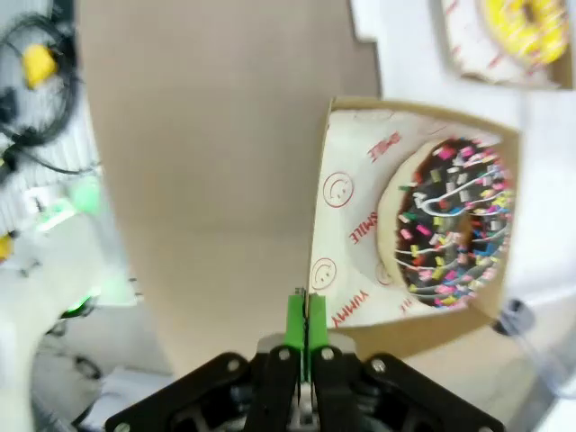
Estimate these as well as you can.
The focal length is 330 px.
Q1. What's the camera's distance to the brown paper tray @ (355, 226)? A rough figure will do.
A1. About 15 centimetres

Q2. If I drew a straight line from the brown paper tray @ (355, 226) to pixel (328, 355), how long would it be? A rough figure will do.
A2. About 7 centimetres

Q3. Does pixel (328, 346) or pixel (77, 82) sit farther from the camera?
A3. Pixel (77, 82)

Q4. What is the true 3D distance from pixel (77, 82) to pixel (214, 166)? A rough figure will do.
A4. About 31 centimetres

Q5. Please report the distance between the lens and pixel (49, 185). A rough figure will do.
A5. About 44 centimetres

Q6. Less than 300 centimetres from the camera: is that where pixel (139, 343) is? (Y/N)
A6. Y

